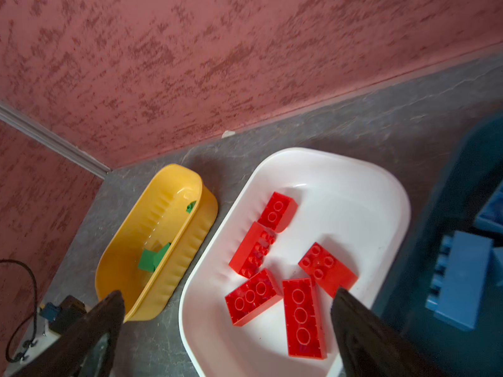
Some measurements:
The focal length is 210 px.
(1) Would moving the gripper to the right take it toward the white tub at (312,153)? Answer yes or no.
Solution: yes
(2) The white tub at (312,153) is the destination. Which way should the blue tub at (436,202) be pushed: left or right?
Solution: left
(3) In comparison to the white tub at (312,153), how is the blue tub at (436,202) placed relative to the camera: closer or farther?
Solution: closer
